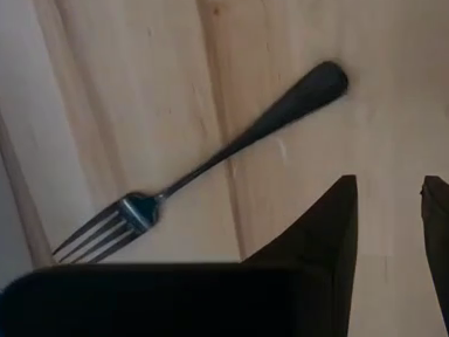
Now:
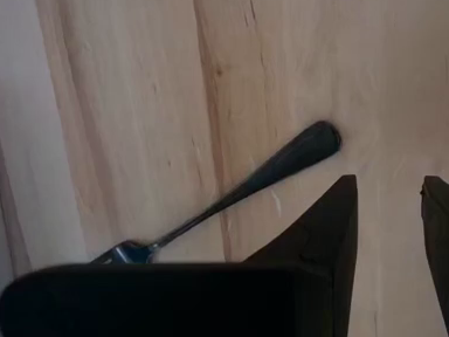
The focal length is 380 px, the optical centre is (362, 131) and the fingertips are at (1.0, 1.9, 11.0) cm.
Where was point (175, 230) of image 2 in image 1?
[180, 179]
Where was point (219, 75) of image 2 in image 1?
[216, 15]
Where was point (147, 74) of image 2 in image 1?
[140, 16]
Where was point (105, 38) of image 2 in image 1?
out of view
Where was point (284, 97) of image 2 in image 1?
[287, 37]
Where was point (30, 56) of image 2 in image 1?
[15, 0]
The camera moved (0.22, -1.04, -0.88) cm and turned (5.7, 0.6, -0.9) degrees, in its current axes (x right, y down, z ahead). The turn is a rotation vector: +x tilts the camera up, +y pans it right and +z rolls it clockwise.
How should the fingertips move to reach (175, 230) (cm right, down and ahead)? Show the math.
Same point in image 1: (180, 179)
Lens distortion: small
Without the rotation = (180, 179) rotated by (-5.7, -0.6, 0.9) degrees = (171, 215)
Shift in y = 215 - 230 = -15 px
Pixels from centre = 215 - 131 = 84 px
Depth = (focal length · move down - pixels from centre · move ahead) / shift = (380 · (-1.04) - 84 · (-0.88)) / (-15) = (-395.2 - (-73.92)) / (-15) = -321.28 / (-15) = 21.4 cm
Right of the camera ≈ -10.7 cm
Down from the camera ≈ 5.6 cm
From the fingertips = (right, down, depth) - fingertips = (-10.7, 5.6, 21.4) - (1.0, 1.9, 11.0) = (-11.7, 3.7, 10.4) cm
Is that point where the fingertips would close? no
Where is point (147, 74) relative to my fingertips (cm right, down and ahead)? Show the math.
Same point in image 1: (140, 16)
Lens distortion: small
Without the rotation = (140, 16) rotated by (-5.7, -0.6, 0.9) degrees = (142, 52)
Shift in y = 52 - 74 = -22 px
Pixels from centre = 52 - 131 = -79 px
Depth = (focal length · move down - pixels from centre · move ahead) / shift = (380 · (-1.04) - (-79) · (-0.88)) / (-22) = (-395.2 - 69.52) / (-22) = -464.72 / (-22) = 21.1 cm
Right of the camera ≈ -12.1 cm
Down from the camera ≈ -3.2 cm
From the fingertips = (right, down, depth) - fingertips = (-12.1, -3.2, 21.1) - (1.0, 1.9, 11.0) = (-13.1, -5.1, 10.1) cm
Is that point where the fingertips would close? no
